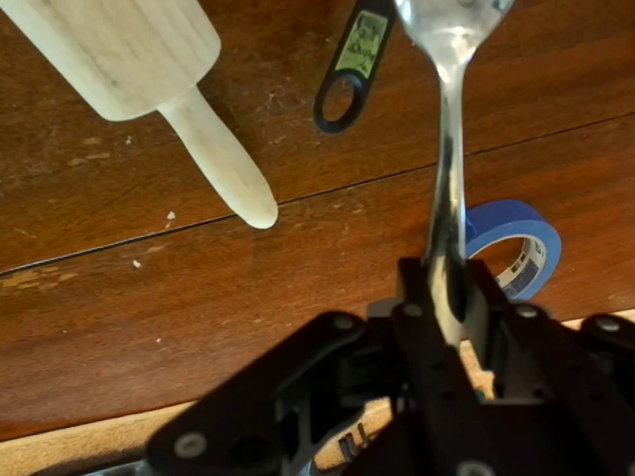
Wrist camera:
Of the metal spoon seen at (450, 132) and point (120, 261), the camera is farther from point (120, 261).
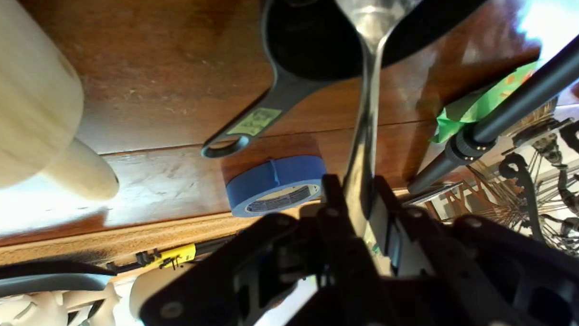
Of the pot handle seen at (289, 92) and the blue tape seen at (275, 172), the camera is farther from the blue tape.
